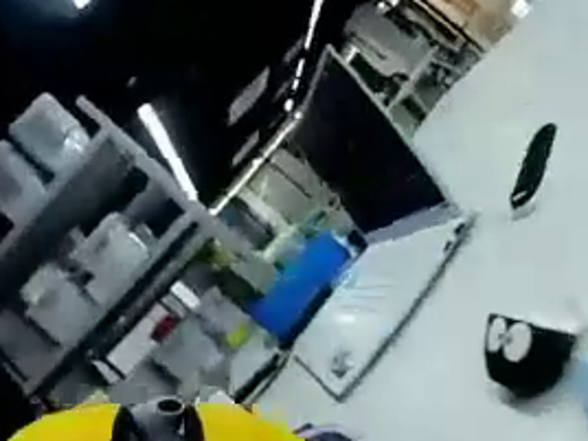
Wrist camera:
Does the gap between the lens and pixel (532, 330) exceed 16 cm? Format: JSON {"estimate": true}
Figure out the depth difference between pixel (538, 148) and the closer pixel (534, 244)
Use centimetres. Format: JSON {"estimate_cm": 8.5}
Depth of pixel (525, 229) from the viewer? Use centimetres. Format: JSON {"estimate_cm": 38.5}
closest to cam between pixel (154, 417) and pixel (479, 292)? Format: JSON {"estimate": "pixel (154, 417)"}
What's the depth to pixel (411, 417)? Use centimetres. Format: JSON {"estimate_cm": 32.5}
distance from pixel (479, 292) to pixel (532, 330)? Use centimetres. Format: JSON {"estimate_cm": 16.5}
